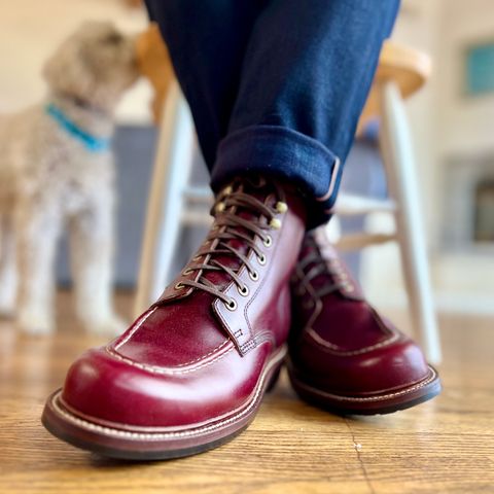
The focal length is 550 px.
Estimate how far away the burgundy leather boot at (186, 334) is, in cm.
41.2
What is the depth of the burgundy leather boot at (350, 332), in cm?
51.9
